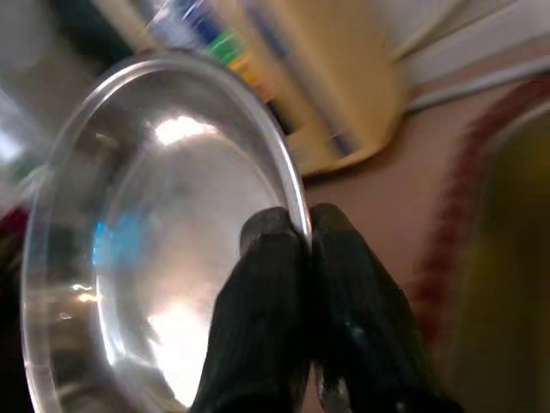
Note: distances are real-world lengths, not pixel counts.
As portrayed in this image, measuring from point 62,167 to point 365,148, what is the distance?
198mm

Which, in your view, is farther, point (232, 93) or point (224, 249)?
point (224, 249)

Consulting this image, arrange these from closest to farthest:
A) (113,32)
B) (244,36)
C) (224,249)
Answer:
(224,249), (244,36), (113,32)

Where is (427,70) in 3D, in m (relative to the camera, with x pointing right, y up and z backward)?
(0.158, 0.136, -0.351)

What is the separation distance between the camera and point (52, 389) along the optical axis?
0.161 meters

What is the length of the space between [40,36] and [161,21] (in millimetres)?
162

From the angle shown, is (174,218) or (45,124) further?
(45,124)

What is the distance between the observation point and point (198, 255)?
0.483 ft

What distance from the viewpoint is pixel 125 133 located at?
0.532 ft

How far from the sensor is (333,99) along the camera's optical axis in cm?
24.6

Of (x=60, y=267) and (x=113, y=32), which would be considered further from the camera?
(x=113, y=32)

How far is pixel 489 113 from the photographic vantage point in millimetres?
252

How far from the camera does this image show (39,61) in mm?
333

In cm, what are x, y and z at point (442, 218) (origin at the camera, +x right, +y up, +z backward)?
(9.8, -1.0, -20.0)

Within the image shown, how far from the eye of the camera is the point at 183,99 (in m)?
0.137

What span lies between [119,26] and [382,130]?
0.780 ft

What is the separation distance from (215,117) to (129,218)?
0.078 m

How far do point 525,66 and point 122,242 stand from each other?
302mm

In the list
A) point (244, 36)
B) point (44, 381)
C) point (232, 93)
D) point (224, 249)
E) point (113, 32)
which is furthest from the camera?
point (113, 32)

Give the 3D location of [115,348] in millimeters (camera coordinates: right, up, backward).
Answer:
(-81, -74, -174)

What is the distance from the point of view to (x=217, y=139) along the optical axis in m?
0.138

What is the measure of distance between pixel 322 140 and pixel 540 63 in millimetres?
165

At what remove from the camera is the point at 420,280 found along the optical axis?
0.580ft
